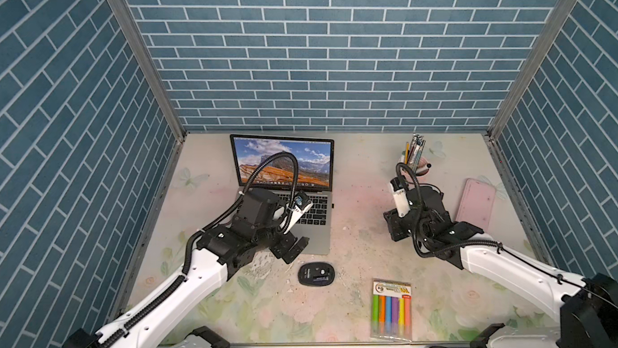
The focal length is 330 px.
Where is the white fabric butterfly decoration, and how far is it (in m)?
(186, 180), 1.099 m
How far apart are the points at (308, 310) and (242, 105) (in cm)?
72.2
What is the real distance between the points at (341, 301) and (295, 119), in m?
0.66
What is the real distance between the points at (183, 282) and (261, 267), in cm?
43.8
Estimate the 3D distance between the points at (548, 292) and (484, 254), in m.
0.11
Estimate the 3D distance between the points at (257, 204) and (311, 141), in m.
0.38
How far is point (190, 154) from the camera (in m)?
1.19
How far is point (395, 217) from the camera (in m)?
0.78
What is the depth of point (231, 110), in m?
1.20
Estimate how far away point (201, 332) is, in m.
0.67
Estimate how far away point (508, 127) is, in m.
1.21
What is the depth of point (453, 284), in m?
0.89
